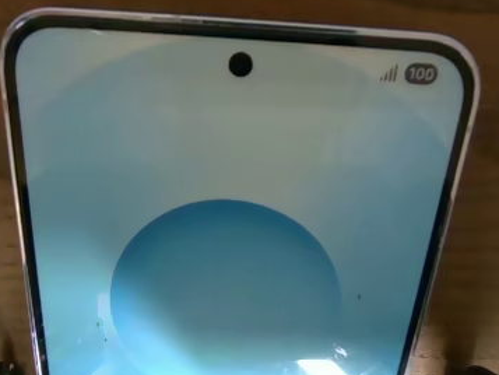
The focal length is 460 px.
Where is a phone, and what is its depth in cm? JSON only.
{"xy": [238, 149], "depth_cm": 7.4}
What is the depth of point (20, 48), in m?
0.069
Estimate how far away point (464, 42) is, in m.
0.071
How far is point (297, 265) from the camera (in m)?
0.082
